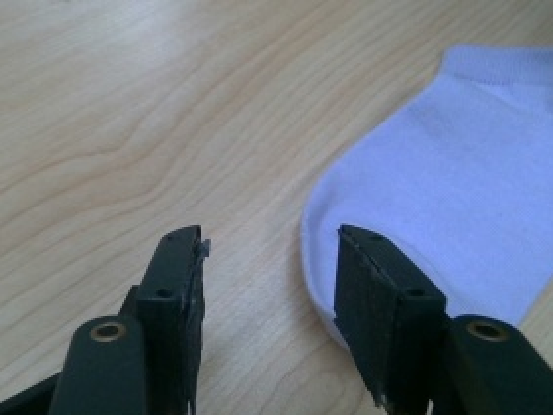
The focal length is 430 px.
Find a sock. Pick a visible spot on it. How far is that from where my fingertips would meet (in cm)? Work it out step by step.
Where the fingertips would meet: pixel (261, 265), depth ≈ 11.4 cm
Sock: pixel (484, 176), depth ≈ 16.7 cm
Ahead = object depth - fingertip depth = 16.7 - 11.4 = 5.3 cm
Right of the fingertips ≈ 9.2 cm
Down from the fingertips ≈ -3.1 cm
Straight-line distance = sqrt(ahead^2 + right^2 + down^2) = sqrt(5.3^2 + 9.2^2 + (-3.1)^2) = 11.1 cm
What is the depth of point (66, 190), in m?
0.164
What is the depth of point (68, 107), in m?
0.183
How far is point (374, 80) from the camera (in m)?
0.193
